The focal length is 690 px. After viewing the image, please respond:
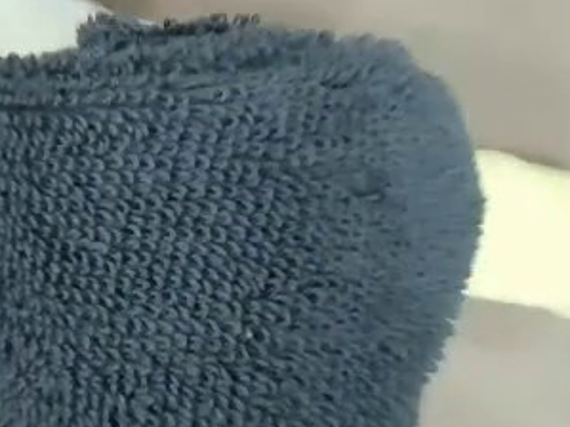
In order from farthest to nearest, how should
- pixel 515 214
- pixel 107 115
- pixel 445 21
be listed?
pixel 445 21, pixel 515 214, pixel 107 115

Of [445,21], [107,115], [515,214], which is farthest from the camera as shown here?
[445,21]

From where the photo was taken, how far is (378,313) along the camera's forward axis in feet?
0.287

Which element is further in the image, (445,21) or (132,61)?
(445,21)

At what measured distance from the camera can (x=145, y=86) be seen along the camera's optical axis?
0.078 m

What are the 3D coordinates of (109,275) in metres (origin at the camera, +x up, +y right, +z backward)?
(-0.007, -0.020, -0.078)

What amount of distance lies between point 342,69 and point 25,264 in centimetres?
4.5

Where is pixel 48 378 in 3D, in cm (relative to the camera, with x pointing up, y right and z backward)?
(-2.1, -2.9, -8.0)

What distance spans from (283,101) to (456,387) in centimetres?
38.4

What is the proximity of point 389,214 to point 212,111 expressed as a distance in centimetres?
2.6

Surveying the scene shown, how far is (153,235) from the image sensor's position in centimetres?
7.8

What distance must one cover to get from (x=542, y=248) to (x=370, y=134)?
287 millimetres

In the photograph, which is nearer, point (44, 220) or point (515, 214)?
point (44, 220)

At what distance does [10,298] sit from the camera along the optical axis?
8.0 centimetres

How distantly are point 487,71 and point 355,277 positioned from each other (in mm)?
343

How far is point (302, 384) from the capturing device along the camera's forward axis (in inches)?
3.32

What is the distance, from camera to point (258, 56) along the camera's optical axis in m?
0.085

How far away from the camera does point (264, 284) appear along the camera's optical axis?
0.265 feet

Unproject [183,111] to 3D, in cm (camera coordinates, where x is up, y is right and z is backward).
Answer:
(1.2, -1.1, -7.8)

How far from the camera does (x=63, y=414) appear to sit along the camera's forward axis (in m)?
0.081

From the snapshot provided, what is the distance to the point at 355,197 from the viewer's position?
0.083 m

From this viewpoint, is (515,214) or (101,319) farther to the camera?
(515,214)

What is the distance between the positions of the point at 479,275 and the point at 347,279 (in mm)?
283
